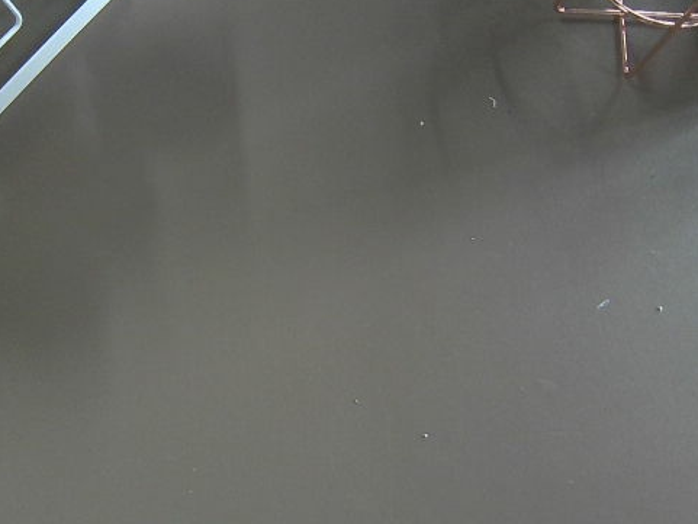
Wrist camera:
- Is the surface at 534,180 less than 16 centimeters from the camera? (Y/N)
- N.
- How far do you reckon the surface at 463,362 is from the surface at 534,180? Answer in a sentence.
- The vector from the surface at 463,362 to the surface at 534,180 has a length of 11.7 centimeters.
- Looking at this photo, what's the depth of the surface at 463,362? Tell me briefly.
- The surface at 463,362 sits 38.1 centimeters from the camera.
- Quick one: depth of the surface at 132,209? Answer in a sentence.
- The image puts the surface at 132,209 at a depth of 39.2 centimeters.
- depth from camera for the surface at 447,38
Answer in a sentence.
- From the viewpoint of this photo, the surface at 447,38 is 42.5 centimeters away.
